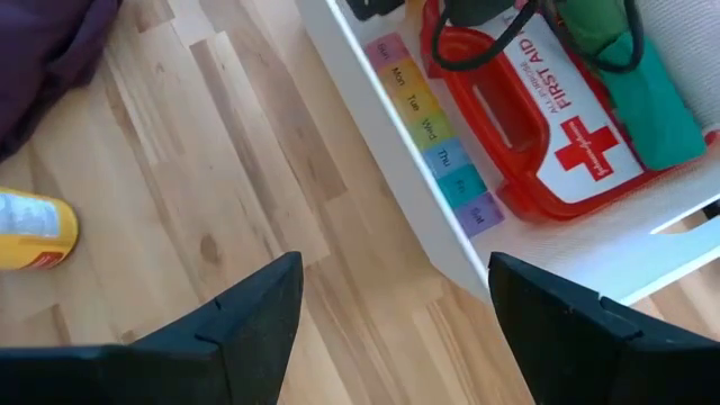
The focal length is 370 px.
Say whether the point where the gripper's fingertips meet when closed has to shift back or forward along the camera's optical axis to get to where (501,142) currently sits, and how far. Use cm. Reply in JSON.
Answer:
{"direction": "forward", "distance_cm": 21.5}

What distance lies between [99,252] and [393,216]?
30.5 centimetres

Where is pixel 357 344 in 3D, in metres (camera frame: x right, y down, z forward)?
(-0.011, 0.141, 0.358)

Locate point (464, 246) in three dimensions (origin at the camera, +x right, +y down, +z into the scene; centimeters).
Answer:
(4.6, 2.2, 17.4)

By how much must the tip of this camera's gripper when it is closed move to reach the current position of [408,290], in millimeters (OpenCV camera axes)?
(30, 72, 257)

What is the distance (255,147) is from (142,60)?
171 mm

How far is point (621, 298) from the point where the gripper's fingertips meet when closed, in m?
0.103

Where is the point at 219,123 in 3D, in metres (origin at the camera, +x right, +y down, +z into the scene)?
(-0.162, -0.085, 0.398)

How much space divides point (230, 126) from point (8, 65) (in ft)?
0.704

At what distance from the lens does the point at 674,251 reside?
0.545ft

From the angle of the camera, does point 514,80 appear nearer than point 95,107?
Yes

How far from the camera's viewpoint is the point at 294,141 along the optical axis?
0.394 metres

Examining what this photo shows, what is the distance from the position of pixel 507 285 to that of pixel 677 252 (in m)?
0.125

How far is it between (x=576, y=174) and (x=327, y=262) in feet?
0.785

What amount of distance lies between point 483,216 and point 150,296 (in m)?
0.342

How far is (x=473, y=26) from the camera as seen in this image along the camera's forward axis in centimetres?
31.7

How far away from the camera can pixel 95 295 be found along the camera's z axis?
366 mm

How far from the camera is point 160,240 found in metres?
0.376

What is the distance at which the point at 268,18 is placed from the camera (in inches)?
16.53

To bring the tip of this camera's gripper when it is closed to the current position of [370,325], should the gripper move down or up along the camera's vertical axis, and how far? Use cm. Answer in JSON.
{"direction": "down", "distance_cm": 10.5}

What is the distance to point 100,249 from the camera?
0.374 metres

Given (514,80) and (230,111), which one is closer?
(514,80)

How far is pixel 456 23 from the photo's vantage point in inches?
12.62

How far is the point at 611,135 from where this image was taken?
0.302 m
